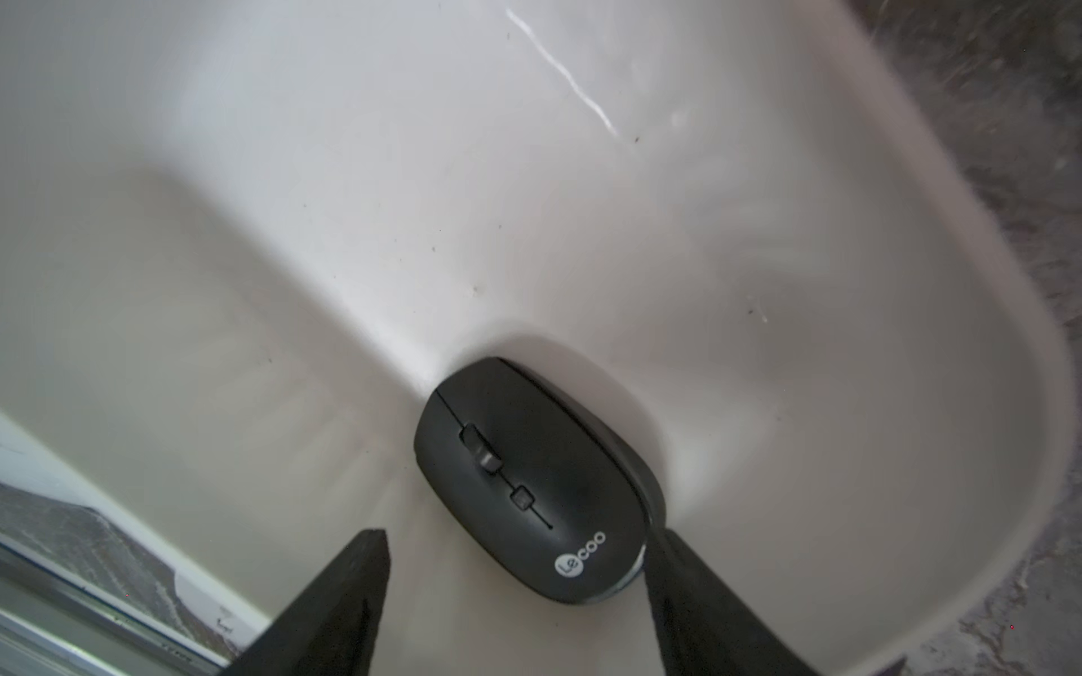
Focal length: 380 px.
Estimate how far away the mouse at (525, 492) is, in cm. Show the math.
Real size ≈ 5.9 cm
Edges: (480, 544), (595, 416)
Apparent size = √((595 − 480)² + (544 − 416)²) = 172 px
Depth = focal length × real size / apparent size = 380 × 5.9 / 172 = 13.0 cm
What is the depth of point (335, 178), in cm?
13.1
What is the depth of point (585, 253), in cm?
13.3
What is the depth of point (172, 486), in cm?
9.4
